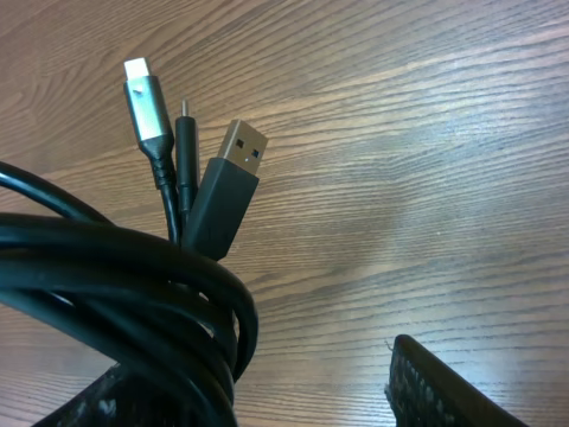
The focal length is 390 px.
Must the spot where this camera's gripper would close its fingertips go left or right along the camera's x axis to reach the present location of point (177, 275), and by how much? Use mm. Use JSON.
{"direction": "left", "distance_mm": 21}

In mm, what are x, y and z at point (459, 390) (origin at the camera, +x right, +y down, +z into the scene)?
(30, 30, 64)

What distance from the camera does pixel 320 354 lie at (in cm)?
36.8

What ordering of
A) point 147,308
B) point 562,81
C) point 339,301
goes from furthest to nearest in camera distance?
point 339,301
point 562,81
point 147,308

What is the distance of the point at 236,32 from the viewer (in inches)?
15.12

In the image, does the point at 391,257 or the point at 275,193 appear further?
the point at 275,193

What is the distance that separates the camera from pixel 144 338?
7.1 cm

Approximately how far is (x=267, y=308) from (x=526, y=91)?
0.293m

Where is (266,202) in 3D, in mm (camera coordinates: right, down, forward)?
(-18, -11, 383)

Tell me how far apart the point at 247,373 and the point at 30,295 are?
0.378 meters

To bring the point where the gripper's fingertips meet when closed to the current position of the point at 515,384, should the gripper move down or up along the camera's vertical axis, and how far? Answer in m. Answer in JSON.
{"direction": "down", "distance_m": 0.100}

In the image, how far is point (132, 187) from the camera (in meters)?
0.462

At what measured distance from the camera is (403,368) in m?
0.084

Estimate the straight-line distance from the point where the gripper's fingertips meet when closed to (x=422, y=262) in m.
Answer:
0.254

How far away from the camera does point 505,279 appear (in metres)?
0.295

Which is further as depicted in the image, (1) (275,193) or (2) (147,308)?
(1) (275,193)

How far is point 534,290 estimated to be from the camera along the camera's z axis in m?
0.287

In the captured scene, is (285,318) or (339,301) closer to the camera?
(339,301)

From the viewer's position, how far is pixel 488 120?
11.48 inches

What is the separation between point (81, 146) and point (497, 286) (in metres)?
0.493

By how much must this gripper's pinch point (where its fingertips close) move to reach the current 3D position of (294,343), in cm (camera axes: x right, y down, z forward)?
(0.9, 9.4, 28.5)

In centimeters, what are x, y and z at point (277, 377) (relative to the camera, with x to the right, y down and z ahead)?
(-0.6, 16.7, 39.2)

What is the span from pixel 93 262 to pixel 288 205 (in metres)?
0.311

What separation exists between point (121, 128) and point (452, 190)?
14.76 inches

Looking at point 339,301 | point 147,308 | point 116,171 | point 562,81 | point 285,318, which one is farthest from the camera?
point 116,171

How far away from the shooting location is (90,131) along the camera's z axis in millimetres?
486

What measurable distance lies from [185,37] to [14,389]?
1.958 feet
